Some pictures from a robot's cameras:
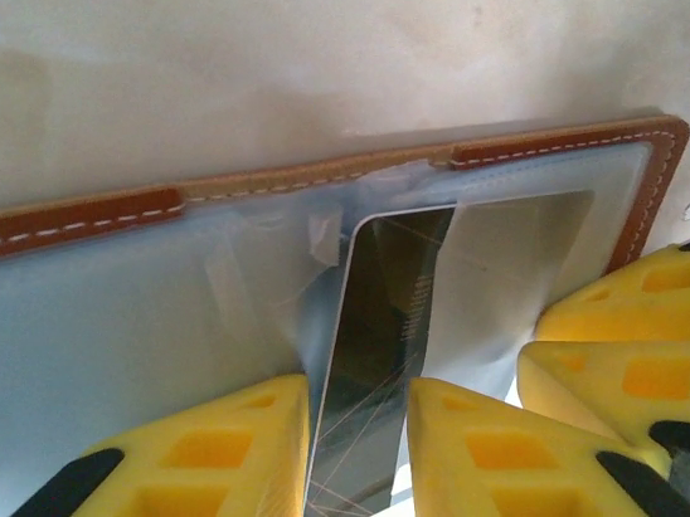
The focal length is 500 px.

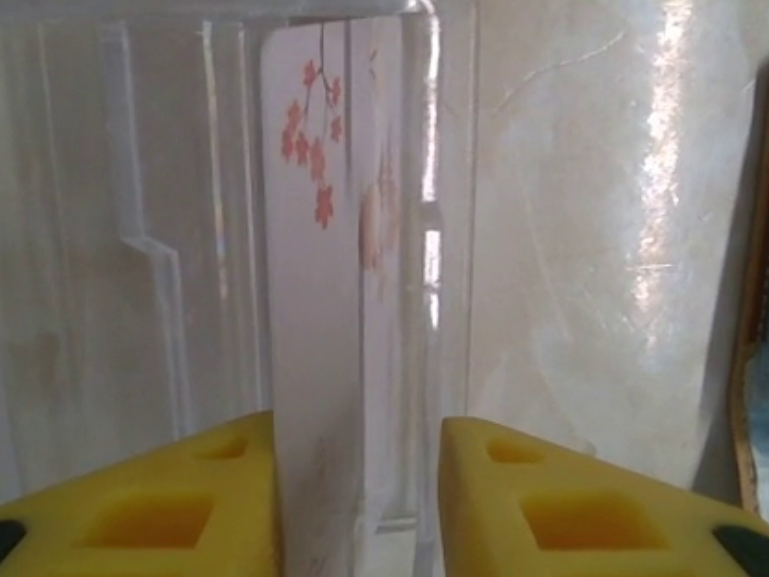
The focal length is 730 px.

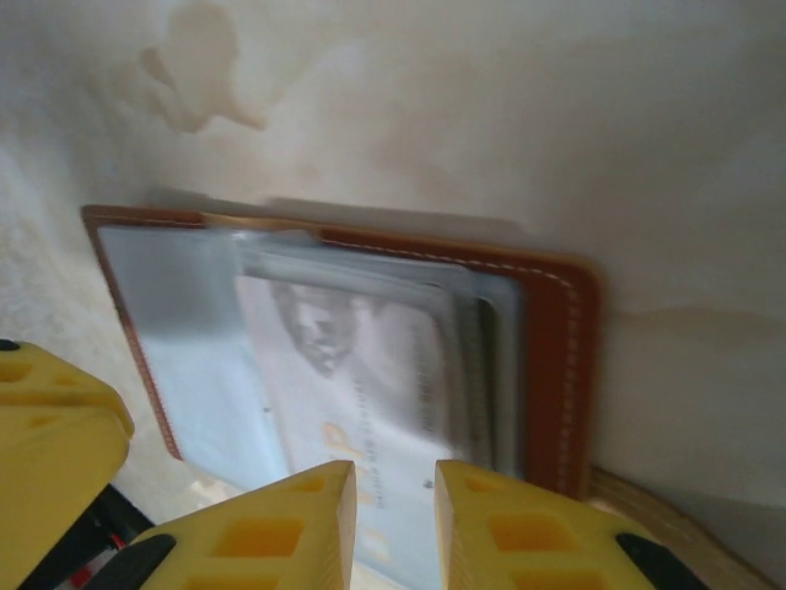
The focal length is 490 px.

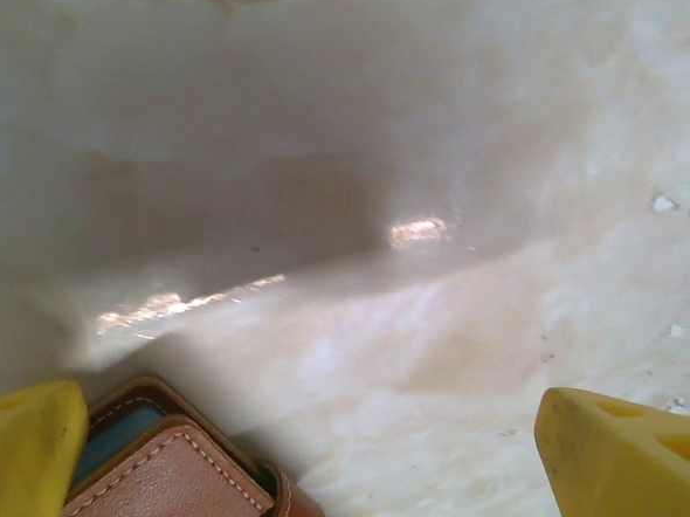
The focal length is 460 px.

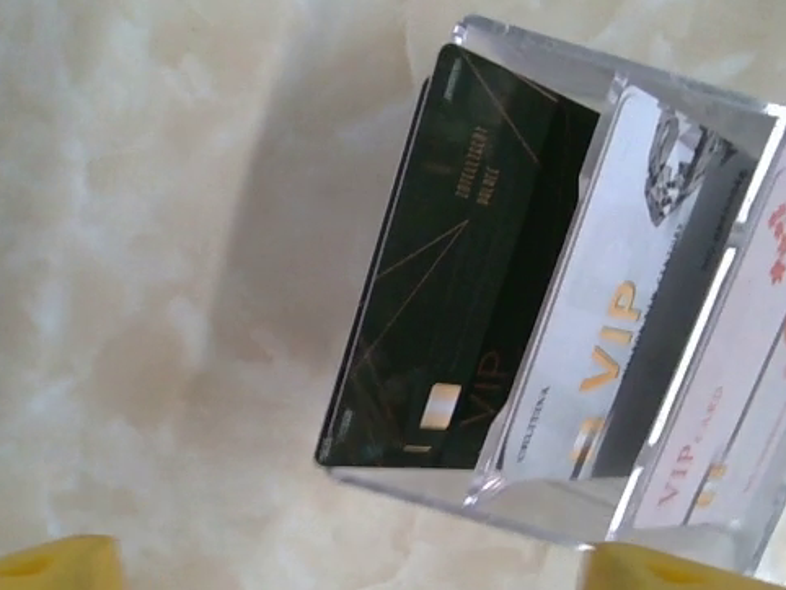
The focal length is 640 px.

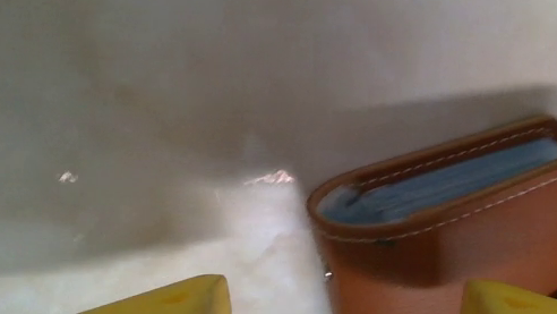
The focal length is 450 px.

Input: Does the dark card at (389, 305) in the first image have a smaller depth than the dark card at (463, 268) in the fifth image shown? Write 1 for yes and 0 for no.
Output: 1
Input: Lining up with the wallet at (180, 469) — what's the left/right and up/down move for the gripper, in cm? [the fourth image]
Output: left by 2.7 cm, down by 1.3 cm
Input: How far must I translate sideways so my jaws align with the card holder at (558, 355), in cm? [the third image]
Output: right by 2.6 cm
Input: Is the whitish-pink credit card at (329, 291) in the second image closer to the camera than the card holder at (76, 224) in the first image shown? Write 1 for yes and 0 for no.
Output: 0
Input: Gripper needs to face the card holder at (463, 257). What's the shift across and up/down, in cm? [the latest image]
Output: right by 2.6 cm, up by 0.4 cm
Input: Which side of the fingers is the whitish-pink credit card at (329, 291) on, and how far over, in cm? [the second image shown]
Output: left by 0.5 cm
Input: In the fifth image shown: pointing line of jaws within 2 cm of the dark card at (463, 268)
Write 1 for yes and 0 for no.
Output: 0
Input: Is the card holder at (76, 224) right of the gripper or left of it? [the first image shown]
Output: left
